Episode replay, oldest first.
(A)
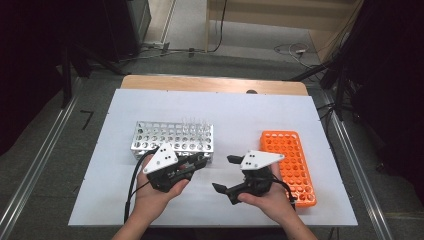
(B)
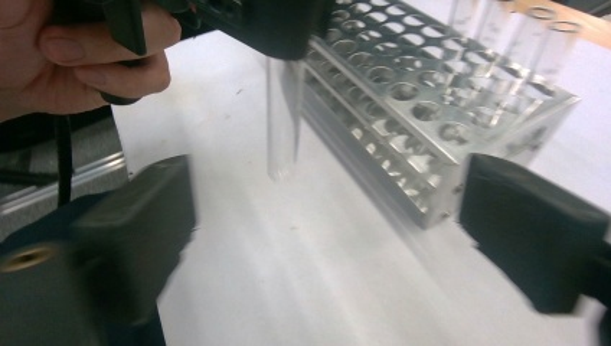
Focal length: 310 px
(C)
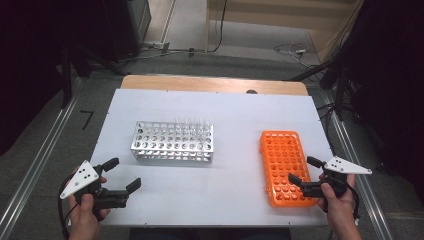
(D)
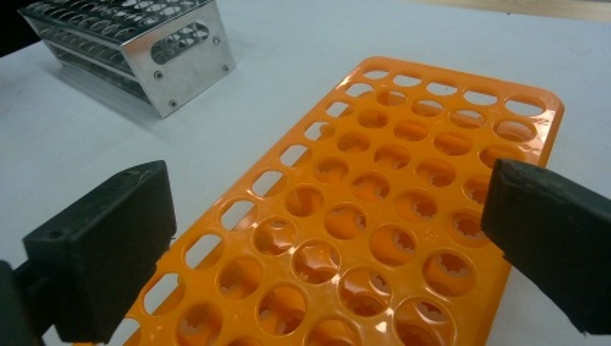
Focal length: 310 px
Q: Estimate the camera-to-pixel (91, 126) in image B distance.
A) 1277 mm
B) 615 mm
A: A
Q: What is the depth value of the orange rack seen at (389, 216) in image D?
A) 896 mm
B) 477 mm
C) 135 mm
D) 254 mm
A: C
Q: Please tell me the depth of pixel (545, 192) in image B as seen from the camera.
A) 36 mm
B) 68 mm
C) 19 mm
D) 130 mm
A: B
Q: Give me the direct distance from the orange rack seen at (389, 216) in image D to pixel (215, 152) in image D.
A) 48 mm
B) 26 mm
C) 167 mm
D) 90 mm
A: C
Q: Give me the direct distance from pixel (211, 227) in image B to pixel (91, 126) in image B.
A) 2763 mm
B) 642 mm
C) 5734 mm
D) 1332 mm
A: D
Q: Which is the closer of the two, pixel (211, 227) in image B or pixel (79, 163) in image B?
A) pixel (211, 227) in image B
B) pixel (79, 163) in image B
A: A
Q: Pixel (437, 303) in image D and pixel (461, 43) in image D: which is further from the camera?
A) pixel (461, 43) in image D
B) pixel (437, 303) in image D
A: A
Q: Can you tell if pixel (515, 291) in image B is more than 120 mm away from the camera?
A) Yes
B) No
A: A
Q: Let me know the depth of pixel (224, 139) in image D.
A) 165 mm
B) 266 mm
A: B
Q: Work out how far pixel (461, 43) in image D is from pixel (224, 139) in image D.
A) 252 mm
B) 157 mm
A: A
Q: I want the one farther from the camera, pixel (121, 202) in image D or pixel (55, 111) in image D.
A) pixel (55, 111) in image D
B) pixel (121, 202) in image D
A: A
